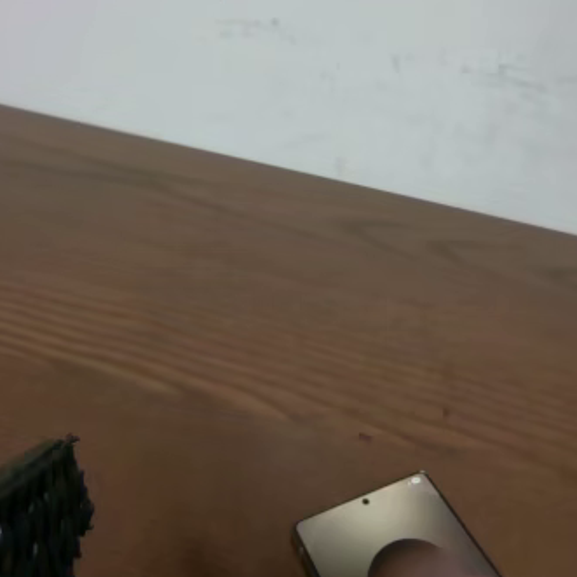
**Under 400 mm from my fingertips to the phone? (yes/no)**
yes

